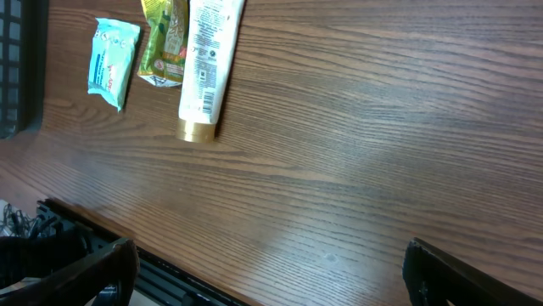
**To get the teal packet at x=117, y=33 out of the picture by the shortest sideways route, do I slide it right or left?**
Left

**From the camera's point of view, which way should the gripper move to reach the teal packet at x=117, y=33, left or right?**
Left

